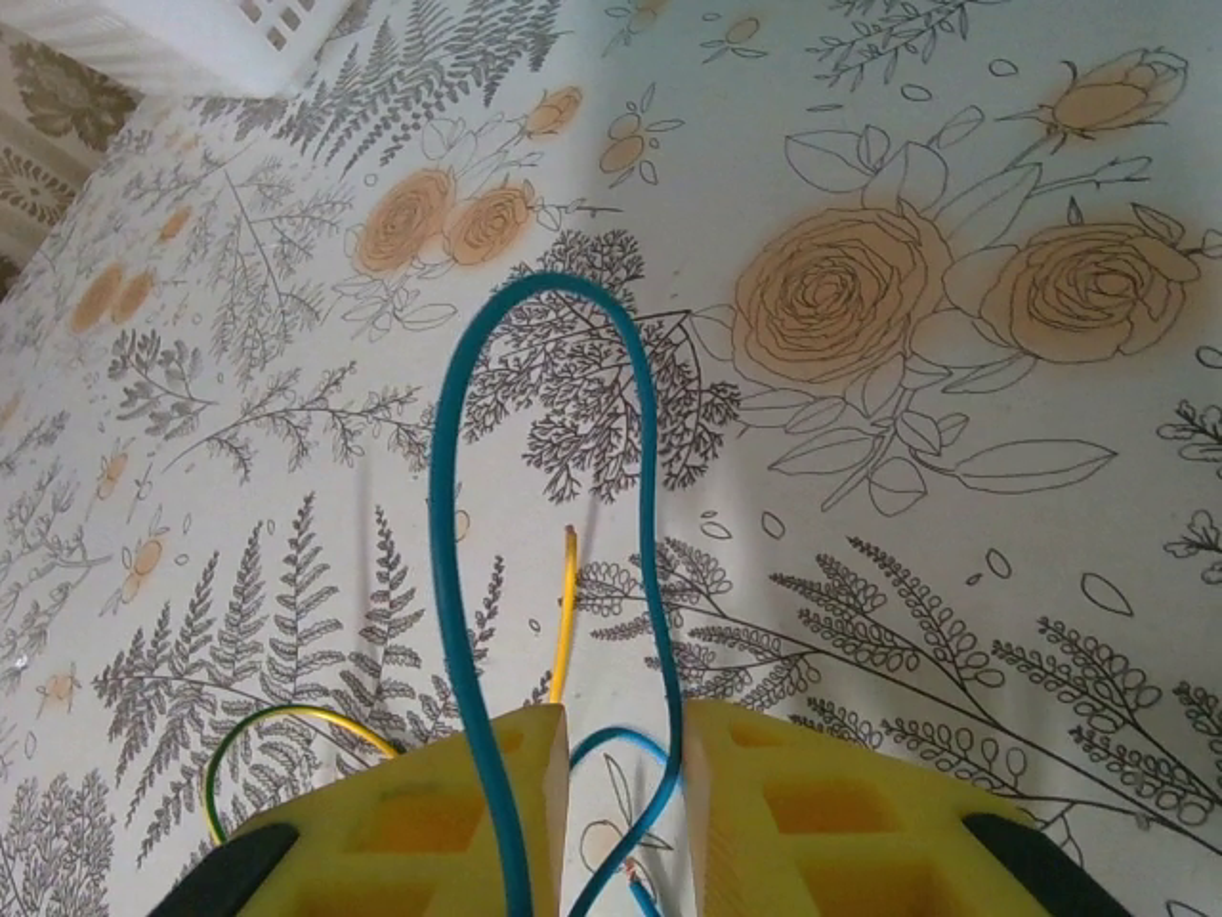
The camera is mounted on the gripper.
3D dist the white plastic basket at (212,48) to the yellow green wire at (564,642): 294 mm.
